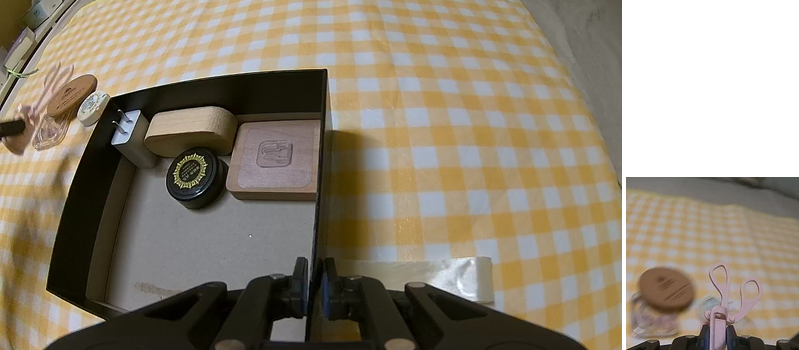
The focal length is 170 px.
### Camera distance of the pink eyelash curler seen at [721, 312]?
~14.1cm

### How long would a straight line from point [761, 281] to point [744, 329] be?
~12.6cm

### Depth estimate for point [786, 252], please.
~45.5cm

